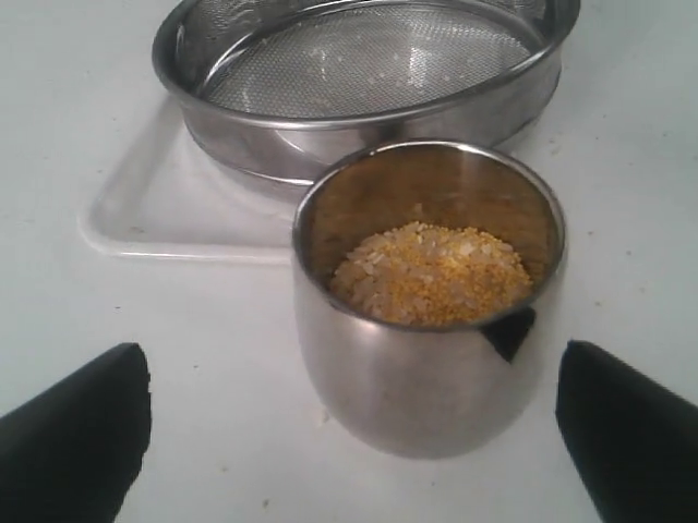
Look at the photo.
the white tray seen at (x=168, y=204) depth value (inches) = 10.1
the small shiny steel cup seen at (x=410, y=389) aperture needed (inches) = 2.3
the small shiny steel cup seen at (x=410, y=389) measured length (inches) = 3.4
